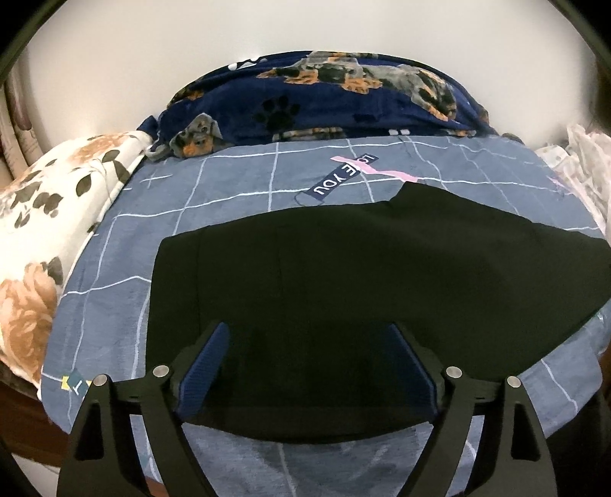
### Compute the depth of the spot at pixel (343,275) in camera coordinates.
17.1 cm

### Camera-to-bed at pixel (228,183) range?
30.8 cm

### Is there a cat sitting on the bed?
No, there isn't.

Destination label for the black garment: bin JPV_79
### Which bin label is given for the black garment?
The black garment should go to bin JPV_79.

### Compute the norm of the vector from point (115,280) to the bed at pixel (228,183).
20.2 cm

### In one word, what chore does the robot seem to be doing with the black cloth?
Folding

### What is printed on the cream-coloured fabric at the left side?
It has large peach-coloured flowers and dark leaves printed on it.

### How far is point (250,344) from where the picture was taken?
14.5 cm

